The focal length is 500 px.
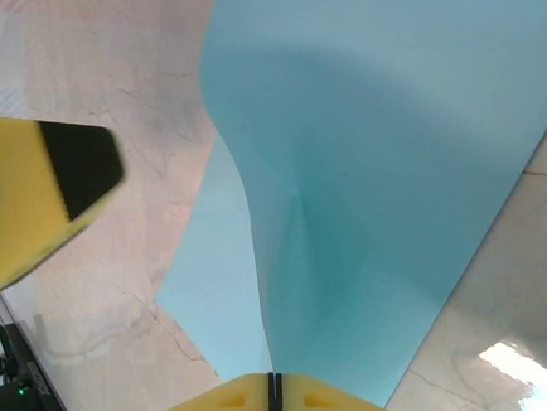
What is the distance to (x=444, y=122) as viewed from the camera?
0.353 ft

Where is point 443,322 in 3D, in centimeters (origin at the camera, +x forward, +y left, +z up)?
(11.3, -3.9, -2.7)

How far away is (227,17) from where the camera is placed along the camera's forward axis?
0.163m

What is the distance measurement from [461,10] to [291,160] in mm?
61

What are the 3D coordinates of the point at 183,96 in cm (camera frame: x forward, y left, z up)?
(18.9, 3.4, 4.1)

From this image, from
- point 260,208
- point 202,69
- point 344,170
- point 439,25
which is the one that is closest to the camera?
point 439,25

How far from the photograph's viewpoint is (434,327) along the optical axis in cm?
11.5

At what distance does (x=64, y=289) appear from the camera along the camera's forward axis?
0.333 metres

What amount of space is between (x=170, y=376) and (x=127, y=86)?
133mm

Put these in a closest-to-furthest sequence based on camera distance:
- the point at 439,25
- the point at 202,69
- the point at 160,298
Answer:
the point at 439,25, the point at 202,69, the point at 160,298

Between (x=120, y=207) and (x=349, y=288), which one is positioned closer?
(x=349, y=288)

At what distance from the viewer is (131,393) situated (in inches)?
10.30

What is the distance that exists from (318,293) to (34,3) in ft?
0.944

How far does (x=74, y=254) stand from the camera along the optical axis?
0.308m

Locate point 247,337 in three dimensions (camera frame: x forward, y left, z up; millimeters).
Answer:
(173, 9, -46)

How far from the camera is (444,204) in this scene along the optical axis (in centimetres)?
10.9

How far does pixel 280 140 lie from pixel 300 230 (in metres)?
0.027

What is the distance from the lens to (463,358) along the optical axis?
110 mm

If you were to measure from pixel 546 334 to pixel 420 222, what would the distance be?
0.113 ft

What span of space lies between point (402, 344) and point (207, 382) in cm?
10.3

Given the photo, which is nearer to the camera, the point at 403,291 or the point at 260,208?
the point at 403,291

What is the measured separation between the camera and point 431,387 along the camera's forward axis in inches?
4.60

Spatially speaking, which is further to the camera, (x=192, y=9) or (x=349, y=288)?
(x=192, y=9)
